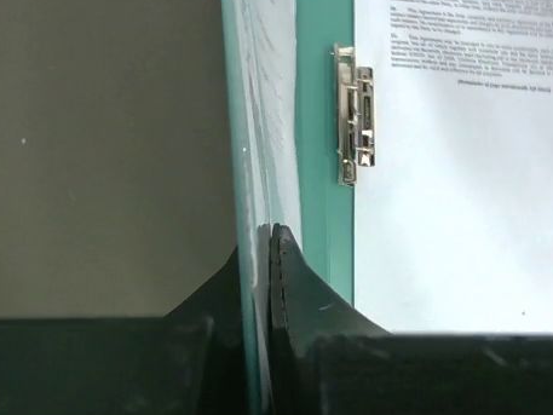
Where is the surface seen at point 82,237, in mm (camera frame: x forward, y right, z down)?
(281, -116, 18)

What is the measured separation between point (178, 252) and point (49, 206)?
8.3 cm

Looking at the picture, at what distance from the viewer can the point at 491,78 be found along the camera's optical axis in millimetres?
323

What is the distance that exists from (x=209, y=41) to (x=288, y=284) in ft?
0.833

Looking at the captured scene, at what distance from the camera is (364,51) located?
31.9 cm

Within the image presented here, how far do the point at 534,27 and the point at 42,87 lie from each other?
0.343 metres

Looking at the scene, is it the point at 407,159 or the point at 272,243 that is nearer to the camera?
the point at 272,243

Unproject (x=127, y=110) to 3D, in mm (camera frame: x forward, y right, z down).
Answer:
(298, -96, -62)

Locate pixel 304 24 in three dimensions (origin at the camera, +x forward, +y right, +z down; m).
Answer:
(0.319, 0.019, -0.126)

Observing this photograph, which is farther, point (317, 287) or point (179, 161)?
point (179, 161)

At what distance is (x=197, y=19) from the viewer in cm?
31.4

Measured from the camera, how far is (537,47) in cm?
33.1

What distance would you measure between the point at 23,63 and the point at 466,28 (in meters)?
0.303

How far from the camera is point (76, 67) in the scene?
300 millimetres

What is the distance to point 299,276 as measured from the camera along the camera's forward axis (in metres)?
0.103

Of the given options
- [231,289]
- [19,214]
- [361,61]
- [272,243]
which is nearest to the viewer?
[231,289]

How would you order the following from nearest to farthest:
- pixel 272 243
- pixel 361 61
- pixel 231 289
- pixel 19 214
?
pixel 231 289, pixel 272 243, pixel 19 214, pixel 361 61

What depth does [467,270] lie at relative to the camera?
298 millimetres

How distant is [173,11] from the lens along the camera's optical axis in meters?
0.314

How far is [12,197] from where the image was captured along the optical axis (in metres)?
0.281

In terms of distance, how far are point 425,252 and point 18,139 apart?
0.263 m

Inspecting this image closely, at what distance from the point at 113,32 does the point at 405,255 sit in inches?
9.47
